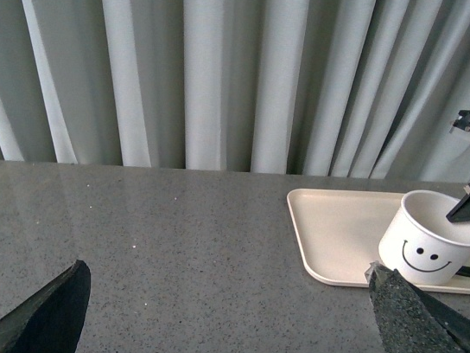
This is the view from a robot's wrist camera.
Operator: The gripper needs to line up with the mug; what side-to-side move does that take? Measure in centimeters.
Robot: 26.0 cm right.
Operator: How far must I push the gripper forward so the fingertips line up with the mug? Measure in centimeters.
Robot: The mug is 24.2 cm ahead.
